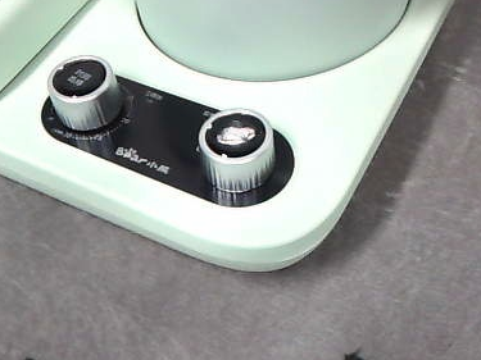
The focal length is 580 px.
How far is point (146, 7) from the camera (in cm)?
29.8
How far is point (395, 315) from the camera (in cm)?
27.9
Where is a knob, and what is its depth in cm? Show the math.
Position in the image: (84, 89)
Edge pixels: (69, 59), (100, 128)
Apparent size = sqrt((100 - 69)**2 + (128 - 59)**2) = 76 px
True size ~ 3.8 cm
Depth = focal length * true size / apparent size = 580 * 3.8 / 76 = 29.0 cm
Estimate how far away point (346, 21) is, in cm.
27.2
